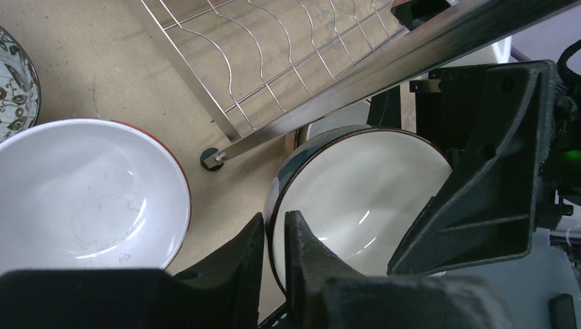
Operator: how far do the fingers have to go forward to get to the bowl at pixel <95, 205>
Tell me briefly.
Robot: Around 3.7 cm forward.
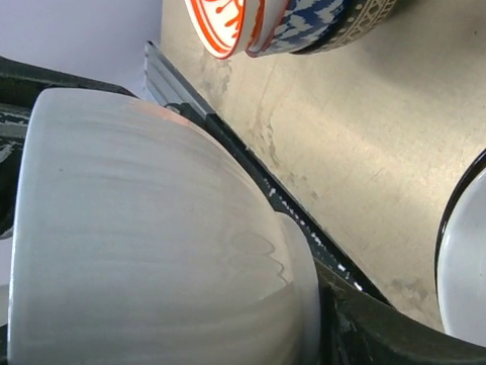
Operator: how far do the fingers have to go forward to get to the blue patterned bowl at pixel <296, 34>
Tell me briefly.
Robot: Around 12.2 cm forward.
